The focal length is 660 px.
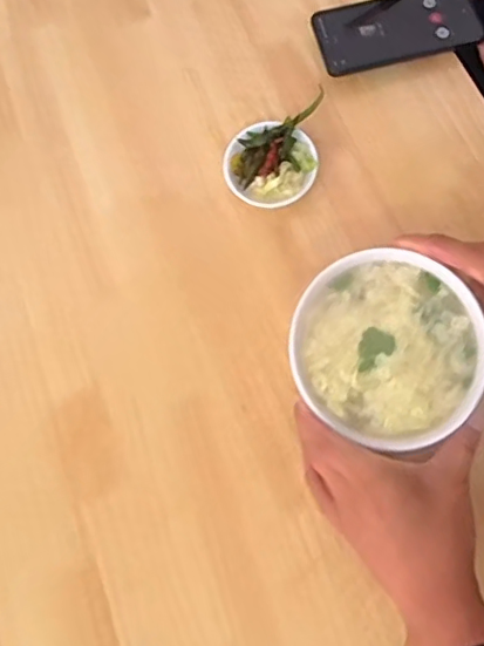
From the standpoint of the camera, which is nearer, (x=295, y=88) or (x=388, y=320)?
(x=388, y=320)

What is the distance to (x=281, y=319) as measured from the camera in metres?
0.594

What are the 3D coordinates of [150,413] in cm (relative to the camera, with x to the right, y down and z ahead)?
(-7.4, 7.0, 58.9)

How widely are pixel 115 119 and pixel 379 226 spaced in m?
0.290

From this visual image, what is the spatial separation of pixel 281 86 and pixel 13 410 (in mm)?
386

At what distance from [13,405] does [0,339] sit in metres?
0.057

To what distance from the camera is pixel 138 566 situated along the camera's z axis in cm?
57.2

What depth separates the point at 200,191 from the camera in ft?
2.075

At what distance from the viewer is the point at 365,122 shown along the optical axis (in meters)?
0.628

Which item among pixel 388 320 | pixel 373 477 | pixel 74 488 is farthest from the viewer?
pixel 74 488

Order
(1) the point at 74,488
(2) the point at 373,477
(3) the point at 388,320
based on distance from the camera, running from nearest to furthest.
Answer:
(2) the point at 373,477 → (3) the point at 388,320 → (1) the point at 74,488

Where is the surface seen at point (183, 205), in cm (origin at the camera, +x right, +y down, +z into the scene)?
(-5.5, -11.4, 63.0)

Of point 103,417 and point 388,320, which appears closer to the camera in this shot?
point 388,320

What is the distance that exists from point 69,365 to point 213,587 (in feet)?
0.696

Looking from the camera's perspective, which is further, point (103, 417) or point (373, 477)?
point (103, 417)

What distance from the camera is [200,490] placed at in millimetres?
574

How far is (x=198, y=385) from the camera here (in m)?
0.588

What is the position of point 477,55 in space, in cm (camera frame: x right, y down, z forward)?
(23.8, -26.9, 61.4)

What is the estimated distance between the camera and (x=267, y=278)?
23.74 inches

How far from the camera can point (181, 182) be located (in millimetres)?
637

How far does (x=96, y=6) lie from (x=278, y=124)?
264 millimetres

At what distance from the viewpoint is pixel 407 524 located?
45.5 cm

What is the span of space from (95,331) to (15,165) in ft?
0.636
